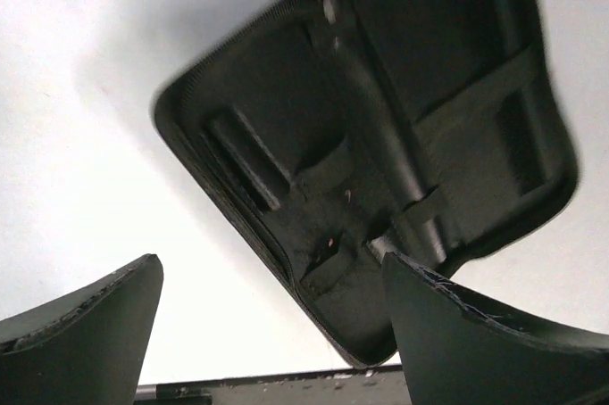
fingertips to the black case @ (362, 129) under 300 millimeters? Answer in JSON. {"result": true}
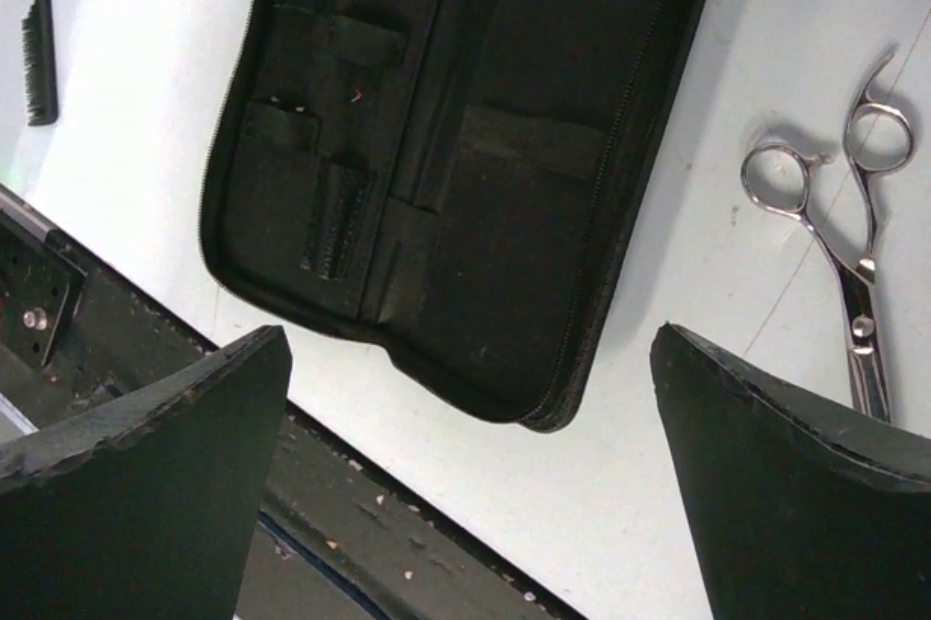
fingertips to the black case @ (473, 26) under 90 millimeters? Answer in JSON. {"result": false}
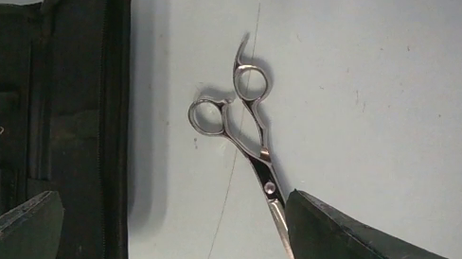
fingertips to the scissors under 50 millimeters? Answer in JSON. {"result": false}
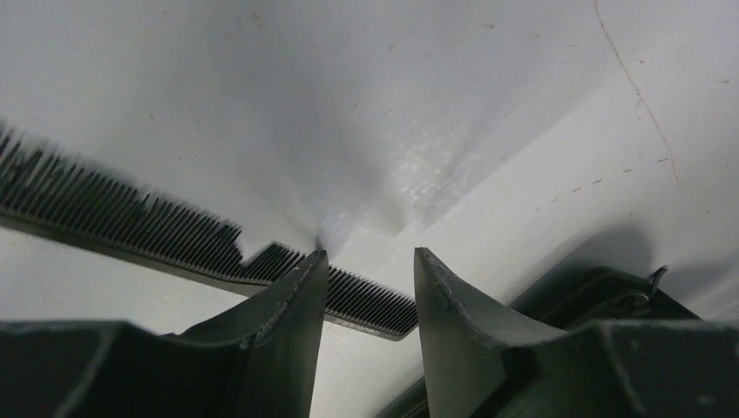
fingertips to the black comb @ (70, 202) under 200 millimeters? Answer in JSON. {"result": true}
